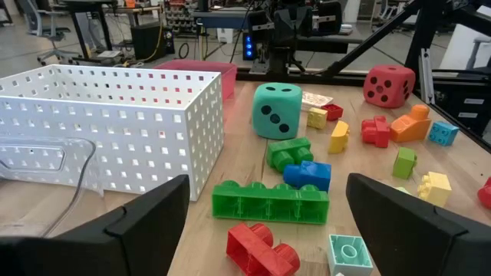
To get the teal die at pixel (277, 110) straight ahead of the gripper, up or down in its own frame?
In the gripper's own frame, pointing straight at the teal die at pixel (277, 110) requires the gripper to move down.
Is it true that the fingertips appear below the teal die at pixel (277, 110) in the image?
Yes.
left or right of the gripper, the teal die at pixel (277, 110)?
Relative to the end effector, the teal die at pixel (277, 110) falls on the right.
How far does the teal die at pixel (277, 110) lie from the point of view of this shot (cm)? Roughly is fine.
The estimated depth of the teal die at pixel (277, 110) from the camera is 41 cm.
